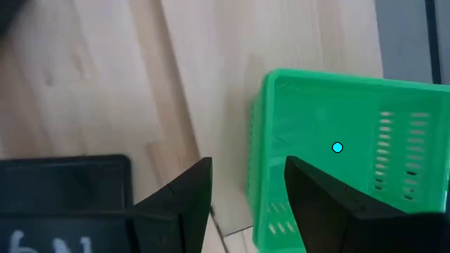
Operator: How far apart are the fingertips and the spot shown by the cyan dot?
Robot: 147 millimeters.
